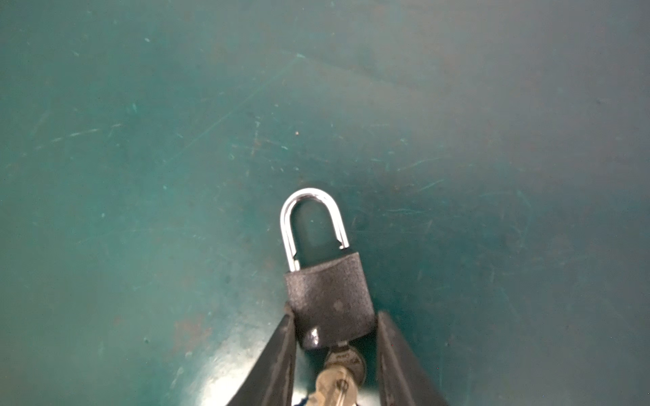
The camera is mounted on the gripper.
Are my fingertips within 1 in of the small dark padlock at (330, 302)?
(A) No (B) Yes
B

